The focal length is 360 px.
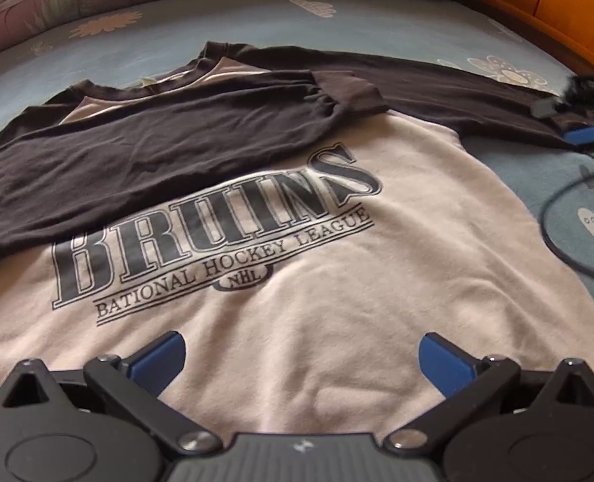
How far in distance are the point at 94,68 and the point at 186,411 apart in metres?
0.45

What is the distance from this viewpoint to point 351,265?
209 millimetres

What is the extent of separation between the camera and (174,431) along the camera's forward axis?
0.06 metres

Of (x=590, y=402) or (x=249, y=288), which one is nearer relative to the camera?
(x=590, y=402)

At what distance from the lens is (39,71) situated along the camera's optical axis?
39.9 centimetres

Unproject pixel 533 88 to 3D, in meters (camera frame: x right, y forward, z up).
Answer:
(0.374, 0.444, 0.247)

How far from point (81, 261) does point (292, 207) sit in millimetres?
142

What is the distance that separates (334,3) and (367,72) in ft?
1.18

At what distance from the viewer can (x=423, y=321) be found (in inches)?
7.39

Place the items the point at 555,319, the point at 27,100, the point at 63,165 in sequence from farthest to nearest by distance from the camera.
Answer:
the point at 27,100 → the point at 63,165 → the point at 555,319

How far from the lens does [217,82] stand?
32.3cm

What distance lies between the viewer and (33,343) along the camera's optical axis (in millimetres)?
158

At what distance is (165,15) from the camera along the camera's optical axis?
21.16 inches

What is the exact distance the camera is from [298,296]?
19.2 cm

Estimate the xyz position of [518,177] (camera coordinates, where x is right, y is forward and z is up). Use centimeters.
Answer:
(20.4, 28.4, 6.1)

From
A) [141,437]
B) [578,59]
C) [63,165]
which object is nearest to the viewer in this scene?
[141,437]

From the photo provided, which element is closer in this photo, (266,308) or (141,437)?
(141,437)

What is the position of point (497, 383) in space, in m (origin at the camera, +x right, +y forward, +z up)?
(0.049, 0.073, -0.034)

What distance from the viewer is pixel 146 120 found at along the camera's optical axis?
11.63 inches

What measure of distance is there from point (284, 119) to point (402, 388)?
0.23m

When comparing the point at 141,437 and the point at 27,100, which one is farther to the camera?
the point at 27,100

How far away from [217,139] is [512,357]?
10.21 inches
